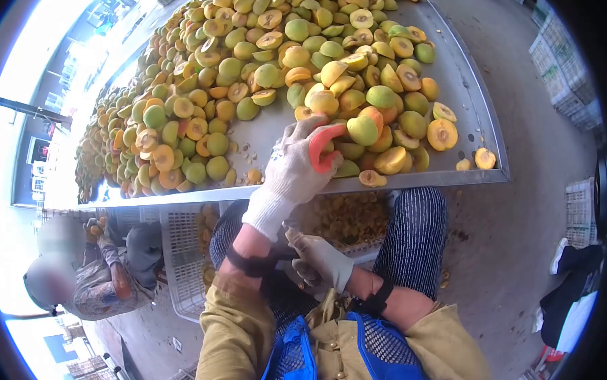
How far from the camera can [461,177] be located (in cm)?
30.0

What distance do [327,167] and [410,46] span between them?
387mm

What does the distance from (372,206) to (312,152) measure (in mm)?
458

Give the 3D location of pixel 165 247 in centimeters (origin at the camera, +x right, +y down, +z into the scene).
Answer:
(-56.5, 23.7, 69.3)

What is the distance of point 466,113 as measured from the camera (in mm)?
347

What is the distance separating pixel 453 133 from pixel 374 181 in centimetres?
20.1

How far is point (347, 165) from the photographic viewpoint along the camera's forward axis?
365 millimetres

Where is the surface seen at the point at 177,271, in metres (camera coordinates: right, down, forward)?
(-0.550, 0.360, 0.740)

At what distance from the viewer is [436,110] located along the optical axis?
1.115 ft

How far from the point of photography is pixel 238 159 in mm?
483

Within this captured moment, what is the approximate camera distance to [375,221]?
68.1 cm

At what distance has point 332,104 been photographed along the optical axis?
1.165ft

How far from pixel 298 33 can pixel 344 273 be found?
0.54 metres

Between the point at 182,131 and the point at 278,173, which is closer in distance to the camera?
the point at 278,173

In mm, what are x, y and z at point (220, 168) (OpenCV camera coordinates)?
(-202, -52, 479)

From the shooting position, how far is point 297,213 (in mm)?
733

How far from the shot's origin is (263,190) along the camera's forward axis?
0.30m

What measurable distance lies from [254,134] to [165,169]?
24.4cm

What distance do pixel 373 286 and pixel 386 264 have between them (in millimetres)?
59
